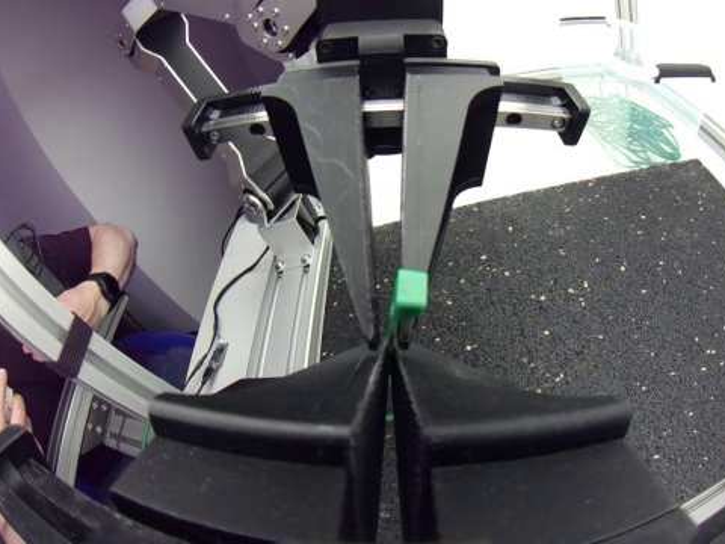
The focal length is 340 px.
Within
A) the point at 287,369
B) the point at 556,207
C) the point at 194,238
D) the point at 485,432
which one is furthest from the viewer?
the point at 194,238

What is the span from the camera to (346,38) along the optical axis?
0.326ft

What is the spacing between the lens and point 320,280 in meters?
0.423

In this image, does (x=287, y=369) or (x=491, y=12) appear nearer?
(x=287, y=369)

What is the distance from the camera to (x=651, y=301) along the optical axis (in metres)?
0.252

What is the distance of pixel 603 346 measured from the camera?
25.3 centimetres

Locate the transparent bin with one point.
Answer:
[647,129]

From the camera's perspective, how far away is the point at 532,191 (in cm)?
40.3

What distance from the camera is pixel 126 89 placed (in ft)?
3.923

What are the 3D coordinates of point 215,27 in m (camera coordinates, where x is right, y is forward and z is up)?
(-1.114, 1.845, 1.719)

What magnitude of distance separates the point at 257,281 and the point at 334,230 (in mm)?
456

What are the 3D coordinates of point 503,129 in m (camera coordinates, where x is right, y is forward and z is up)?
(0.248, 0.537, 0.254)

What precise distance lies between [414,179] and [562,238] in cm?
33.7

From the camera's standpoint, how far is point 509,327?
30.6 cm

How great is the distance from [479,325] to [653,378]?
0.182 meters

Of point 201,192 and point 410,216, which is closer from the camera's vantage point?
point 410,216

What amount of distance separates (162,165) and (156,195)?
173 millimetres

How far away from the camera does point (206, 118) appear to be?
0.399 feet
